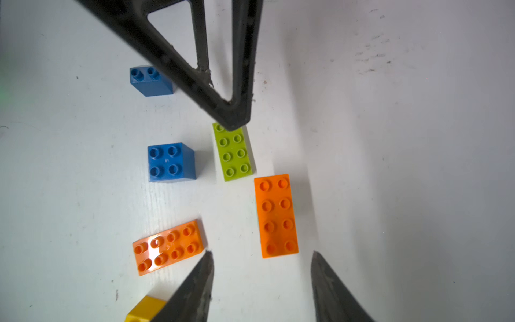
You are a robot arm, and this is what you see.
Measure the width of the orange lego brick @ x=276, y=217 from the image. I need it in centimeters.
3 cm.
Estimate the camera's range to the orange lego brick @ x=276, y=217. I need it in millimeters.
158 mm.
